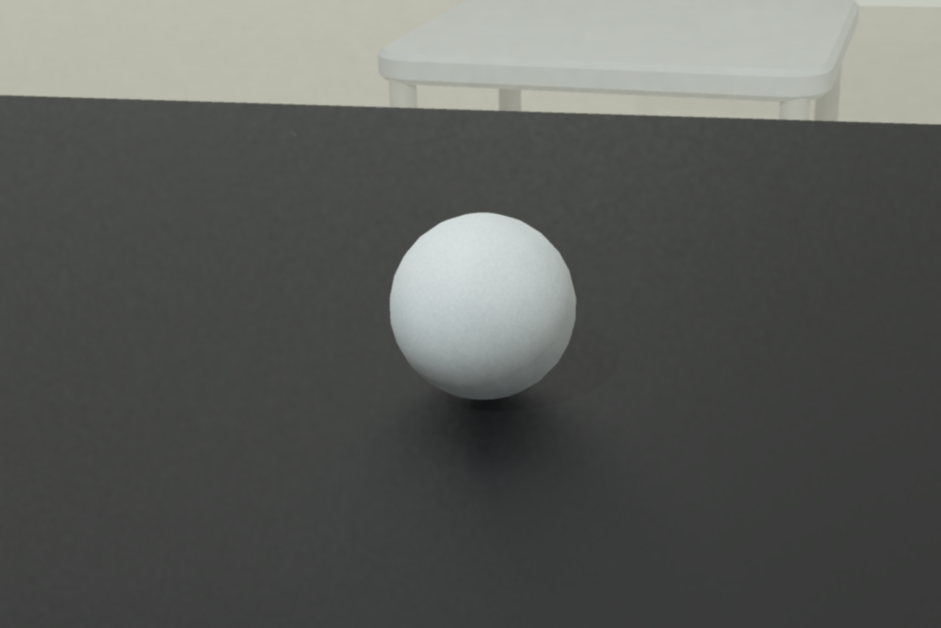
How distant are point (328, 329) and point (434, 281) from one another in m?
0.07

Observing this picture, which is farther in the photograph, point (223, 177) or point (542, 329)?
point (223, 177)

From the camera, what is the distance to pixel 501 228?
0.34 meters

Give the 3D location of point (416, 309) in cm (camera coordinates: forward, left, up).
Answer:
(33.8, 1.2, 0.1)

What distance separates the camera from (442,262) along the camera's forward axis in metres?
0.34

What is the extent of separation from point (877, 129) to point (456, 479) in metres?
0.32

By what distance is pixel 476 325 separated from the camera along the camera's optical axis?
13.11 inches

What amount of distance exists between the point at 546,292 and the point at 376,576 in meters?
0.08

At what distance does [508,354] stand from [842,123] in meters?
0.30

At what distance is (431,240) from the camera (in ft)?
1.13

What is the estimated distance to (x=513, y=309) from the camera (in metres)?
0.33

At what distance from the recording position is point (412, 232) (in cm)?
47.6

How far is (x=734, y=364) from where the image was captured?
374mm

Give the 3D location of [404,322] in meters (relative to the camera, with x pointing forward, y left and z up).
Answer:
(0.342, 0.015, -0.002)

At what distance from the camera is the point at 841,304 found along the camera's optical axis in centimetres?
41.0

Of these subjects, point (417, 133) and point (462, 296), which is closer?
point (462, 296)

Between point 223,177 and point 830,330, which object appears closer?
point 830,330

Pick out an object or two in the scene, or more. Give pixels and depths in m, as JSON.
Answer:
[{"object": "ball", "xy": [482, 306], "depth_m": 0.332}]
